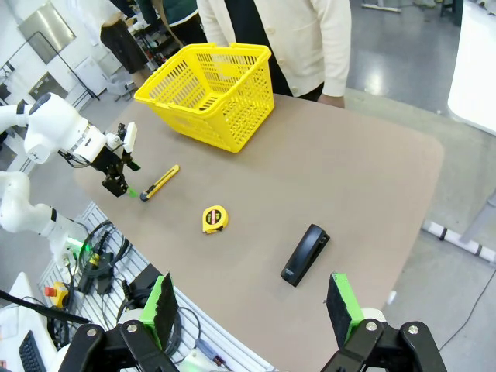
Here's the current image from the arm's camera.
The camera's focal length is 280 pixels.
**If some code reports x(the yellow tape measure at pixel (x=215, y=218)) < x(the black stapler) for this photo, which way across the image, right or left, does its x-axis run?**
right

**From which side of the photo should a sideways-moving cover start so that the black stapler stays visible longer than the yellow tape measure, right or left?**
left

